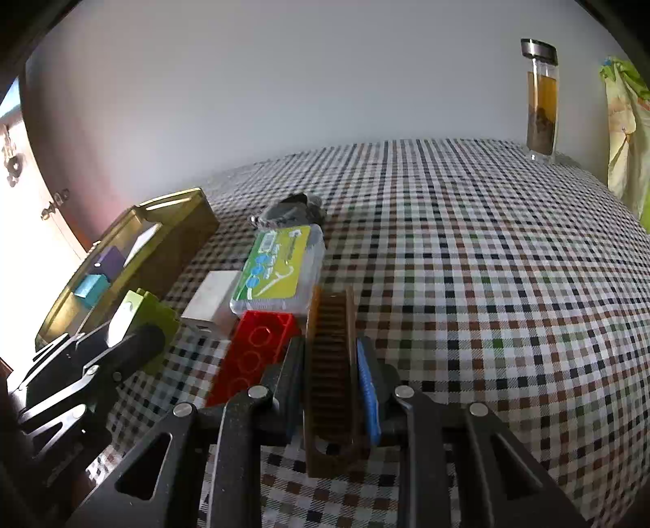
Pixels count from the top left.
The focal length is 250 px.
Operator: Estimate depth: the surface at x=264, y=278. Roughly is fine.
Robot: 15 centimeters.
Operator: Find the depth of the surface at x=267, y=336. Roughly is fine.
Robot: 13 centimeters.
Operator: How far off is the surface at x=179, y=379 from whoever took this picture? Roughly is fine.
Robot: 14 centimeters.
